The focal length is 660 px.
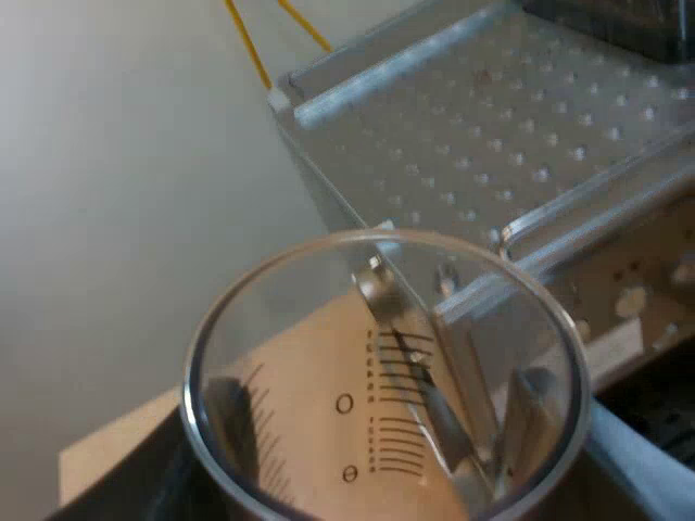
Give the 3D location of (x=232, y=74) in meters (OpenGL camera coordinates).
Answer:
(-0.192, 0.315, -1.028)

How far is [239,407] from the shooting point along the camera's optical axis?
0.110 metres

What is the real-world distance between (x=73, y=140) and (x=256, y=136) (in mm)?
280

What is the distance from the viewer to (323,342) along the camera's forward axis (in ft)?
0.368

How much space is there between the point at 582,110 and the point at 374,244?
0.735 feet

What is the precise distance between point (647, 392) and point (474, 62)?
27.6cm

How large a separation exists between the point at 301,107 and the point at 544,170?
0.165 metres

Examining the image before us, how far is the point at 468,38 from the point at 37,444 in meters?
1.149

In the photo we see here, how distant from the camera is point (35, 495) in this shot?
1.274m

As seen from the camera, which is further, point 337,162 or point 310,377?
point 337,162

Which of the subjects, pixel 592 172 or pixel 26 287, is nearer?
pixel 592 172

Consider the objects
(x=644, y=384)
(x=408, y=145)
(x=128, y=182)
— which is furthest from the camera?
(x=128, y=182)

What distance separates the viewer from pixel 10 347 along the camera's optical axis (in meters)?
1.105

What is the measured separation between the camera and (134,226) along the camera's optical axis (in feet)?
3.590

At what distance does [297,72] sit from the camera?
443 mm

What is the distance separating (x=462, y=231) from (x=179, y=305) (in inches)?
40.04

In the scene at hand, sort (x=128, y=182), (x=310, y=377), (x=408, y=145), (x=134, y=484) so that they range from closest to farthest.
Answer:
1. (x=134, y=484)
2. (x=310, y=377)
3. (x=408, y=145)
4. (x=128, y=182)

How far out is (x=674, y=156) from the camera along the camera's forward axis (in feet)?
0.829

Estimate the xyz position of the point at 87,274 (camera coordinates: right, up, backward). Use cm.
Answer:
(-44.7, 0.5, -110.3)

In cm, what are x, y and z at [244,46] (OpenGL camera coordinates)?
(-17.1, 35.4, -101.5)

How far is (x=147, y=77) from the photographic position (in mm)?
980

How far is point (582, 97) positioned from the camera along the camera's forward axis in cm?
30.2

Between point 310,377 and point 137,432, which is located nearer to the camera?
point 310,377
